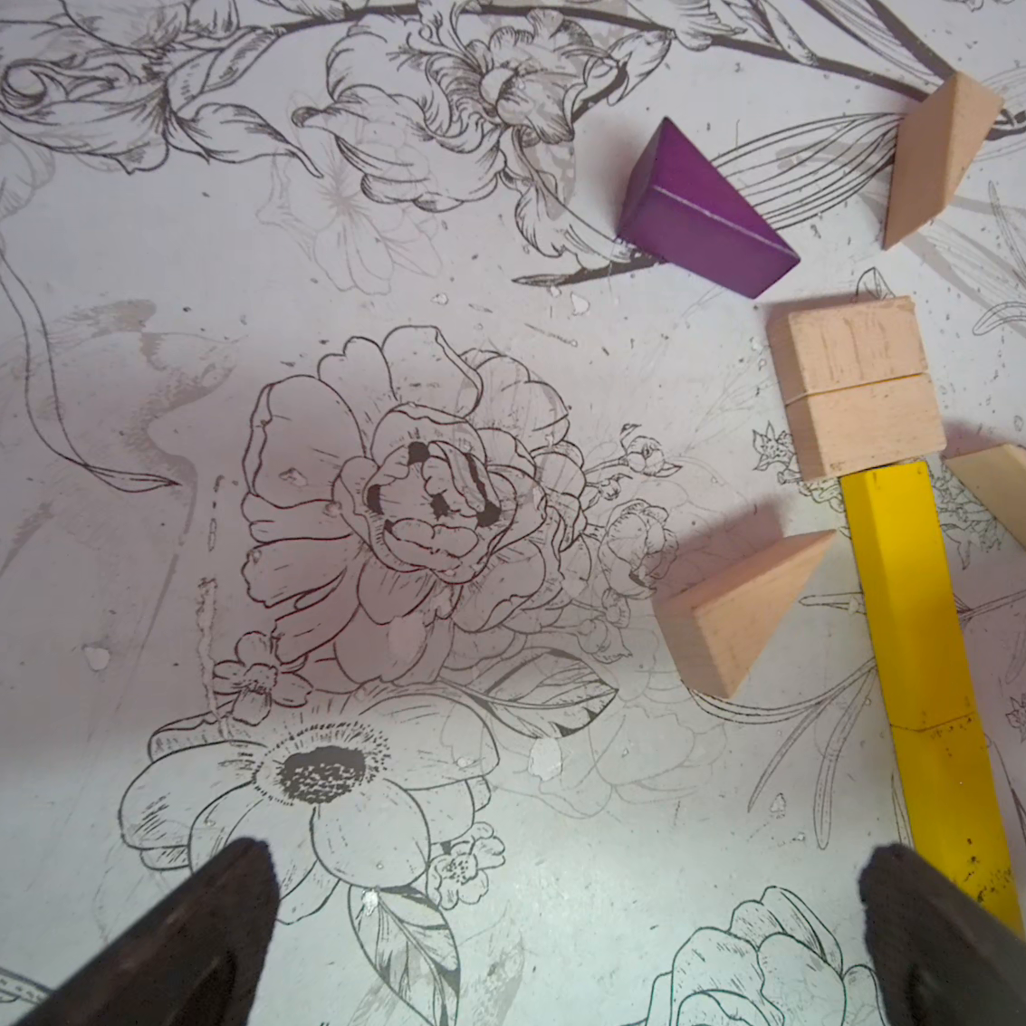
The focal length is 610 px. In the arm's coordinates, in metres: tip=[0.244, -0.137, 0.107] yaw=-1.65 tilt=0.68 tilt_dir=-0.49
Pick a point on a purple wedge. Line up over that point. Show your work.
Purple wedge: at (702, 215)
Spot straight below the gripper: (474, 757)
Gap right in the image ≈ 0.064 m
Gap up in the image ≈ 0.161 m
Image right, in the arm's axes = (cos(yaw), sin(yaw)) = (cos(-1.65), sin(-1.65)) = (-0.079, -0.997)
Image up, in the arm's axes = (-sin(yaw), cos(yaw)) = (0.997, -0.079)
Move = gap right · image right + gap up · image up = 0.064 · (-0.079, -0.997) + 0.161 · (0.997, -0.079) = (0.155, -0.077) m
New position = tip + move = (0.244, -0.137) + (0.155, -0.077) = (0.399, -0.214) m
Distance to move = √(0.155² + (-0.077)²) = 0.173 m
Lined up before moving (within 0.02 m)? 0.173 ≥ 0.02, so no
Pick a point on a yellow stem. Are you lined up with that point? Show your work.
Yellow stem: at (922, 640)
Spot straight below the gripper: (474, 757)
Gap right in the image ≈ 0.163 m
Gap up in the image ≈ 0.032 m
Image right, in the arm's axes = (cos(yaw), sin(yaw)) = (cos(-1.65), sin(-1.65)) = (-0.079, -0.997)
Image up, in the arm's axes = (-sin(yaw), cos(yaw)) = (0.997, -0.079)
Move = gap right · image right + gap up · image up = 0.163 · (-0.079, -0.997) + 0.032 · (0.997, -0.079) = (0.019, -0.165) m
New position = tip + move = (0.244, -0.137) + (0.019, -0.165) = (0.263, -0.302) m
Distance to move = √(0.019² + (-0.165)²) = 0.166 m
Lined up (within 0.02 m)? 0.166 ≥ 0.02, so no
